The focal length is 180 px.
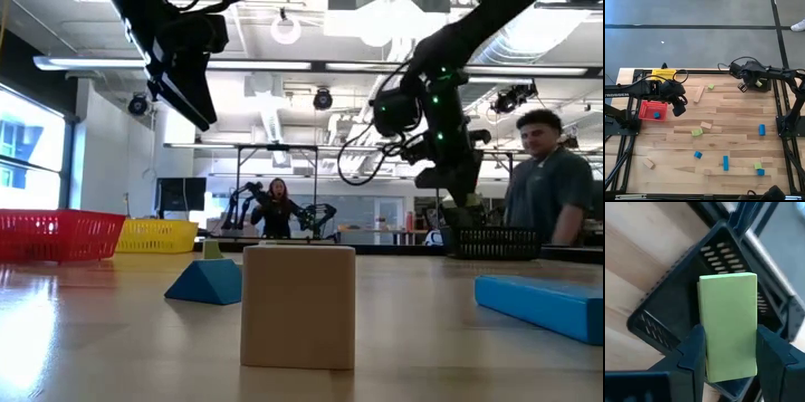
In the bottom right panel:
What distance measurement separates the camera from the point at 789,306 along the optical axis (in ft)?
0.920

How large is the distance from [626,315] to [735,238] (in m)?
0.121

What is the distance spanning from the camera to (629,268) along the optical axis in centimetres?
16.6

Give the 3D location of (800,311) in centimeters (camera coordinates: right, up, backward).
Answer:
(16.2, -1.6, -30.0)

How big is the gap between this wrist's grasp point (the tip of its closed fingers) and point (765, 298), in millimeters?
106

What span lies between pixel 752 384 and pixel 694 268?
0.707 feet

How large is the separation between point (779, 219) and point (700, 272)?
5.066 ft

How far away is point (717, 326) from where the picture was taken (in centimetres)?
9.8

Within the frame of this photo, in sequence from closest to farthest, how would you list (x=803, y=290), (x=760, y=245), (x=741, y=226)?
(x=741, y=226), (x=760, y=245), (x=803, y=290)

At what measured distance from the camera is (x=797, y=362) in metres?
0.061

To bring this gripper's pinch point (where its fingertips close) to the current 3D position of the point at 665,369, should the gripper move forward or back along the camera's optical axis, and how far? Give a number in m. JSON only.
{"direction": "back", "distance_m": 0.048}

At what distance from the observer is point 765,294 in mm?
192

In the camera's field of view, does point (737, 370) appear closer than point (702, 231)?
Yes

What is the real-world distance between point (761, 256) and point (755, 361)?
0.178m

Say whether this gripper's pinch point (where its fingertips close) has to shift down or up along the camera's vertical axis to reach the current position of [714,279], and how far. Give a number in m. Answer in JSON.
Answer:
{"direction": "up", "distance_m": 0.031}

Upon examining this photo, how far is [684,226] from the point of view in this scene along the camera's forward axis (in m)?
0.186

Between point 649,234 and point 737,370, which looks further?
point 649,234

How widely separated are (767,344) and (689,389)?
0.040 metres

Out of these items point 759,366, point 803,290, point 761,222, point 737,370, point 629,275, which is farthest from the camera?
point 803,290

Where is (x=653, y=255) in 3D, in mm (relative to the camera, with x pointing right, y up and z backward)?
(-50, 45, -175)

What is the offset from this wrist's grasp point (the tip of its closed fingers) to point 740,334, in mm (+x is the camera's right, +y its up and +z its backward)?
(6, 1, 9)

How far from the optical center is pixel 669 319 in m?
0.194

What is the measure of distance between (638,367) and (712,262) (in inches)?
5.32

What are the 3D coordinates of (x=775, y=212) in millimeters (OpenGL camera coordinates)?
(560, 715, -1411)

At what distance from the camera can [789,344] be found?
3.00 inches

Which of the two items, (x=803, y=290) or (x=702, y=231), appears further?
(x=803, y=290)

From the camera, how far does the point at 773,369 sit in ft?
0.215
